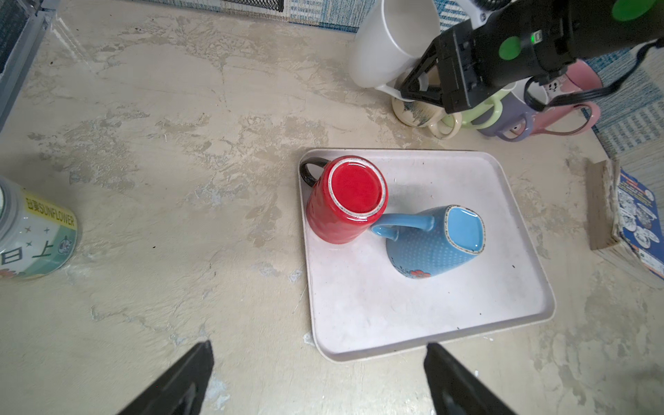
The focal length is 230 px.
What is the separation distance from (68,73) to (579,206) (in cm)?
84.9

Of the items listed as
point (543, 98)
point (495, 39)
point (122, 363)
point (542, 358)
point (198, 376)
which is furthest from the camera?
point (543, 98)

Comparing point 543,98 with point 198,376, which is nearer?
point 198,376

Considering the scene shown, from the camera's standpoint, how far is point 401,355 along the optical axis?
0.291 m

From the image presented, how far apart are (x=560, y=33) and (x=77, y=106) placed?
1.661 feet

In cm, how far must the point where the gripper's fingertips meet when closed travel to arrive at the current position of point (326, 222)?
18.0

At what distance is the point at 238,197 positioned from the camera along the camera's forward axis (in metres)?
0.310

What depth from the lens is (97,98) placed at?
12.23 inches

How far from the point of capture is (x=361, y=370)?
0.279 m

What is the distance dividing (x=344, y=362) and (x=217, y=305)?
0.158m

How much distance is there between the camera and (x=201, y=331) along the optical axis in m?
0.259

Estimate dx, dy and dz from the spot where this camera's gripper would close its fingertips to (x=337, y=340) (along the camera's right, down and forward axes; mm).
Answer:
(20, 107, 184)

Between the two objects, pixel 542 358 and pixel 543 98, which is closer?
pixel 542 358

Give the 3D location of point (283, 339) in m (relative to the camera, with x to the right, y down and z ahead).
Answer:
(-0.044, 0.151, 0.273)

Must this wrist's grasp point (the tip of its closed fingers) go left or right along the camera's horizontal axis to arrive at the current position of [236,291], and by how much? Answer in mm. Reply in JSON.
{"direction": "left", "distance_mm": 101}

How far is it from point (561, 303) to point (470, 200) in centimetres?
20.2

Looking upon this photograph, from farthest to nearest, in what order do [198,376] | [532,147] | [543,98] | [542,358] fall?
[532,147], [543,98], [542,358], [198,376]

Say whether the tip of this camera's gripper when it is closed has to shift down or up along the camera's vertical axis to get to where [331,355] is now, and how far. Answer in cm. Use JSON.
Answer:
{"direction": "down", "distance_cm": 11.8}

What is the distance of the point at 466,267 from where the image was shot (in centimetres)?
34.4

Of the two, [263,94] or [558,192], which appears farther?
[558,192]

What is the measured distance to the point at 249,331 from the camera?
0.268 m

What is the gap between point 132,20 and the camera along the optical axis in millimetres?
358

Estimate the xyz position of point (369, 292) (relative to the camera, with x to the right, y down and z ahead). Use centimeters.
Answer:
(6.4, 11.2, 30.4)

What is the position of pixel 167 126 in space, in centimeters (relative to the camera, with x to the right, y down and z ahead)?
(-20.9, -9.6, 31.9)

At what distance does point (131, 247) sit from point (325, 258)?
0.229 meters

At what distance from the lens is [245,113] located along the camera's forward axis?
1.144 ft

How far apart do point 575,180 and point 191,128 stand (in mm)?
690
